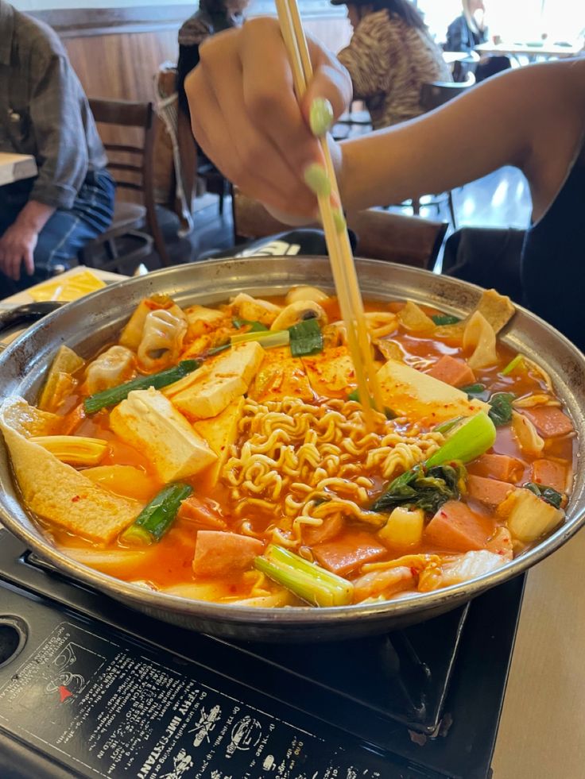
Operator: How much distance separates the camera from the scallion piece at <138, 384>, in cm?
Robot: about 41.3 centimetres
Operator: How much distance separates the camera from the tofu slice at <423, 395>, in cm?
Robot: about 39.7 centimetres
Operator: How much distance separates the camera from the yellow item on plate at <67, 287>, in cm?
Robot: about 53.2 centimetres
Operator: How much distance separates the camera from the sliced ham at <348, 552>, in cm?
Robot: about 32.4 centimetres
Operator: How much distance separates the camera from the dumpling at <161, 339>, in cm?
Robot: about 43.4 centimetres
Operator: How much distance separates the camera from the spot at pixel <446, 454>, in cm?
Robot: about 35.5 centimetres
